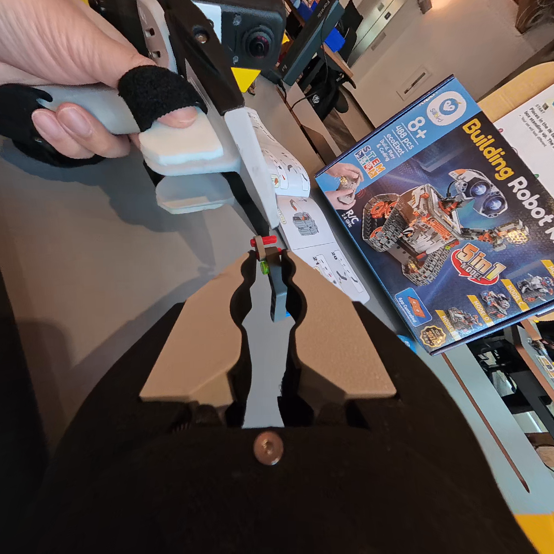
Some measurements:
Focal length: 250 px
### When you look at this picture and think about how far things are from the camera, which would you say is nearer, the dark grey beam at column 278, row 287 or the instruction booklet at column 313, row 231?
the dark grey beam

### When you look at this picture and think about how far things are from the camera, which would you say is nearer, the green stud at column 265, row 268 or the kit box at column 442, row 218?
the green stud

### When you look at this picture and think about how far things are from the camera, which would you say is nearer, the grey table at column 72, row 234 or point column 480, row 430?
the grey table at column 72, row 234

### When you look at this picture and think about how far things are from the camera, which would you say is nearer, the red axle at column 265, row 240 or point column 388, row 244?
the red axle at column 265, row 240

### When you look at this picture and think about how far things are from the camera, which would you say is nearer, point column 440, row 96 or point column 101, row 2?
point column 101, row 2

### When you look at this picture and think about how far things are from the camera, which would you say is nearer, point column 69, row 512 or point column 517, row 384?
point column 69, row 512

